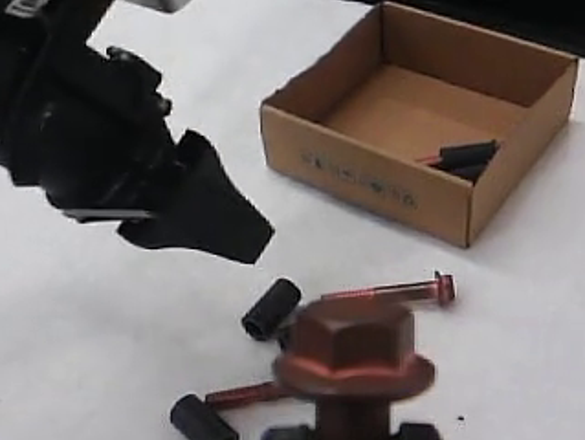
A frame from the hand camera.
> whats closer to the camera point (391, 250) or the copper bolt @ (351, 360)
copper bolt @ (351, 360)
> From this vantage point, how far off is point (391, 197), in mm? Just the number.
534
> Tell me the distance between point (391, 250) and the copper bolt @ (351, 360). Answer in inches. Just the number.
17.1
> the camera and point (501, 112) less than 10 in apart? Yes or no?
No
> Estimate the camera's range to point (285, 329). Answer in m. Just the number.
0.498
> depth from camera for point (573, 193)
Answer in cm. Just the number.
55.4
